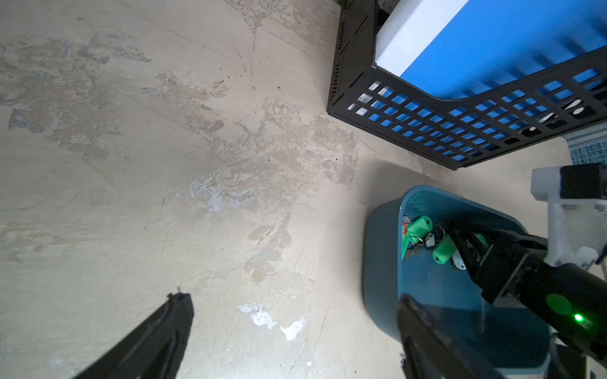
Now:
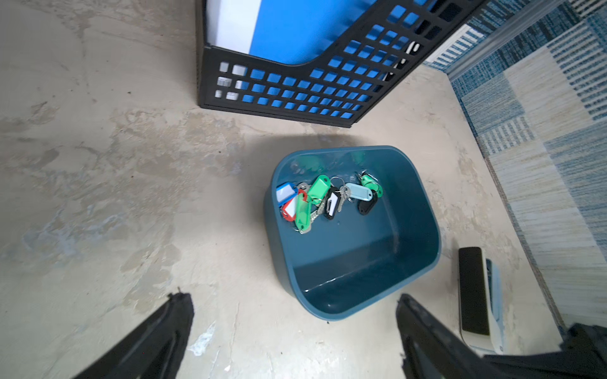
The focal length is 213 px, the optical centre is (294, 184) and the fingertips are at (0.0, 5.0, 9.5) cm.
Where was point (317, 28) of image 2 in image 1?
[477, 70]
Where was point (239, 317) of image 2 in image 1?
[326, 320]
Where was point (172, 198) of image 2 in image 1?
[293, 188]
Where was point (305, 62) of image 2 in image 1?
[451, 99]
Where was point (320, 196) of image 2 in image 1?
[418, 236]
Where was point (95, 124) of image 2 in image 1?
[251, 108]
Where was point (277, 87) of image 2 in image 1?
[408, 115]
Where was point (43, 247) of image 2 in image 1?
[201, 198]
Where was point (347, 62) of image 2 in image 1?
[495, 110]
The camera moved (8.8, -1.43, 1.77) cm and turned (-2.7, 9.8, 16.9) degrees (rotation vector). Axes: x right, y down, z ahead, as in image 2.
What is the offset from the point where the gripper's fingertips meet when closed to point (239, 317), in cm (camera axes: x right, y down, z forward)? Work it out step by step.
Same point in image 1: (326, 320)
Lens distortion: small
Corrected for the turn = (326, 320) rotated by (2.7, -9.8, -16.9) degrees = (324, 294)
Parallax in x = 324 − 239 = 85 px
Pixels from centre = 324 − 294 = 30 px
Depth = (focal length × move right − pixels from centre × move ahead) ÷ parallax = (213 × 8.8 − 30 × 1.77) ÷ 85 = (1874.4 − 53.1) ÷ 85 = 1821.3 ÷ 85 = 21.4 cm
Right of the camera ≈ -5.5 cm
Down from the camera ≈ 12.6 cm
From the fingertips = (right, down, depth) − fingertips = (-5.5, 12.6, 21.4) − (0.0, 5.0, 9.5) = (-5.5, 7.6, 11.9) cm
Would closing now pinch that exact spot? no
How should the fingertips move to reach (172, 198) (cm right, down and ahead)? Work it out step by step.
Same point in image 1: (293, 188)
Lens distortion: small
Corrected for the turn = (293, 188) rotated by (2.7, -9.8, -16.9) degrees = (256, 184)
Parallax in x = 256 − 172 = 84 px
Pixels from centre = 256 − 294 = -38 px
Depth = (focal length × move right − pixels from centre × move ahead) ÷ parallax = (213 × 8.8 − (-38) × 1.77) ÷ 84 = (1874.4 − (-67.26)) ÷ 84 = 1941.66 ÷ 84 = 23.1 cm
Right of the camera = (x − centre x) × depth ÷ focal length = (172 − 294) × 23.1 ÷ 213 = -13.2 cm
Down from the camera = (y − centre y) × depth ÷ focal length = (198 − 184) × 23.1 ÷ 213 = 1.5 cm
From the fingertips = (right, down, depth) − fingertips = (-13.2, 1.5, 23.1) − (0.0, 5.0, 9.5) = (-13.2, -3.5, 13.6) cm
Would closing now pinch that exact spot? no
